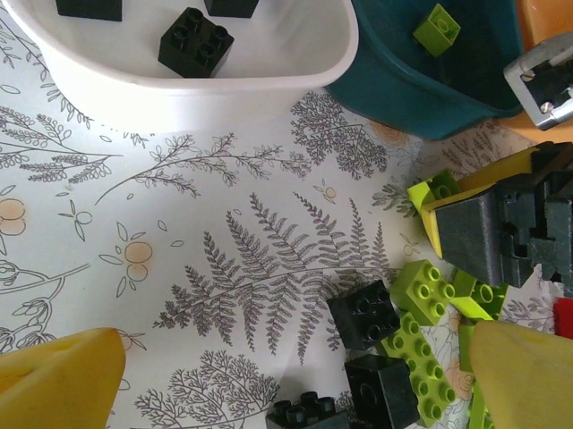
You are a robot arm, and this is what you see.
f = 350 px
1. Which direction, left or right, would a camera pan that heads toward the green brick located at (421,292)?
right
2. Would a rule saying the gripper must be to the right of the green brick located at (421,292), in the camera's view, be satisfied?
no
